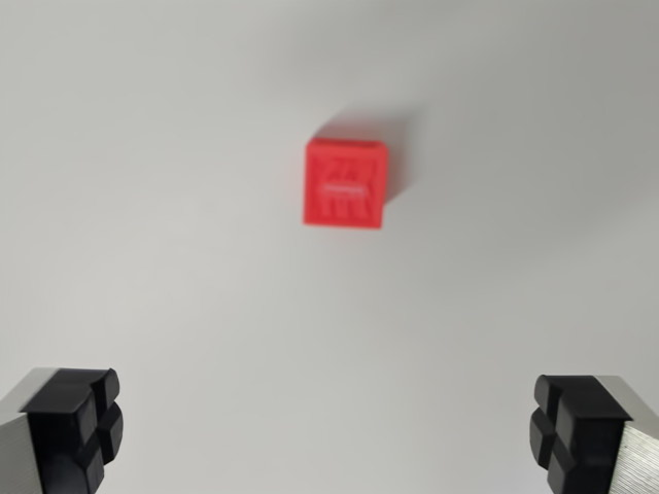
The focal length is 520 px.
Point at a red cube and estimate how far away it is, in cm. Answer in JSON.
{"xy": [346, 170], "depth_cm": 34.0}
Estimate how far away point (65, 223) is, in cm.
40.1
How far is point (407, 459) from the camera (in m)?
0.463
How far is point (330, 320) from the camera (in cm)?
42.4
